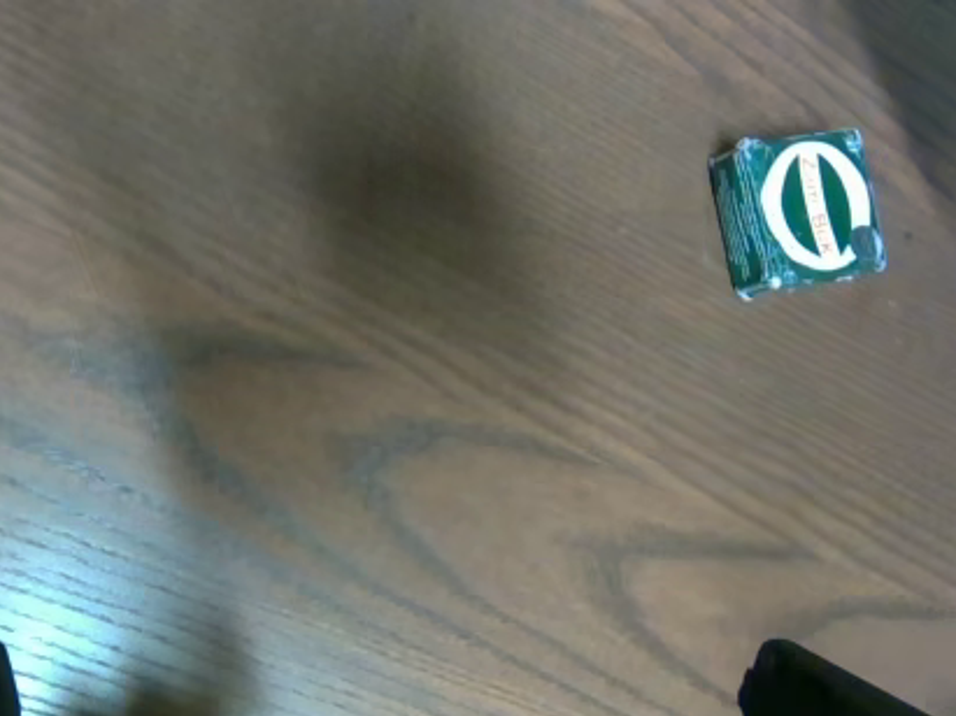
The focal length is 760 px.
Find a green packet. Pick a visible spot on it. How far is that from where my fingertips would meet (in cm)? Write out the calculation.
Where the fingertips would meet: pixel (364, 687), depth ≈ 9.5 cm
Green packet: pixel (794, 187), depth ≈ 31.6 cm
Ahead = object depth - fingertip depth = 31.6 - 9.5 = 22.1 cm
Right of the fingertips ≈ 17.9 cm
Down from the fingertips ≈ -13.2 cm
Total distance = √(ahead² + right² + down²) = √(22.1² + 17.9² + (-13.2)²) = 31.4 cm
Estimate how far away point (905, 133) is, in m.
0.36
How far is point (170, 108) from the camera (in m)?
0.28
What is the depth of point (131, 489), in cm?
26.5
